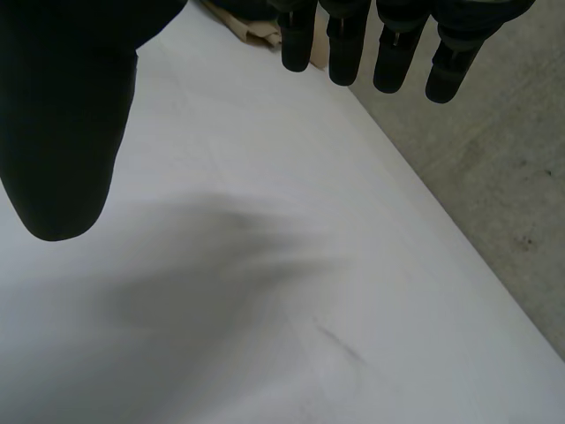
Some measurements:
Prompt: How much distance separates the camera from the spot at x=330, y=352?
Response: about 22.4 centimeters

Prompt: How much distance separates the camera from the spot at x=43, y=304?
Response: about 14.3 centimeters

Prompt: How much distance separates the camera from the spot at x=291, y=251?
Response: about 26.7 centimeters

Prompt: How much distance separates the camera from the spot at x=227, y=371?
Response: about 17.3 centimeters

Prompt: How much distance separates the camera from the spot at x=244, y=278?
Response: about 22.0 centimeters

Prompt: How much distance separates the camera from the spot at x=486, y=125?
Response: about 63.3 centimeters

